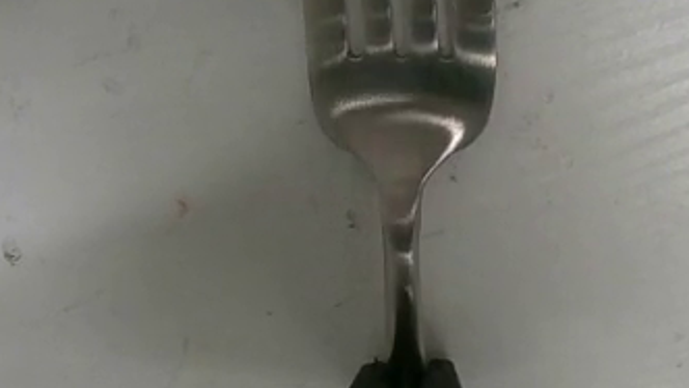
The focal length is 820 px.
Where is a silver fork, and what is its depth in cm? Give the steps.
Location: (403, 96)
Endpoints: (313, 106), (493, 90)
Apparent span = sqrt((493 - 313)**2 + (106 - 90)**2) = 181 px
True span ~ 2.5 cm
Depth = focal length * true span / apparent span = 820 * 2.5 / 181 = 11.3 cm
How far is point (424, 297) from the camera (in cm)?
13.9
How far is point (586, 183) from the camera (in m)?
0.126
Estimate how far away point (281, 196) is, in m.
0.129
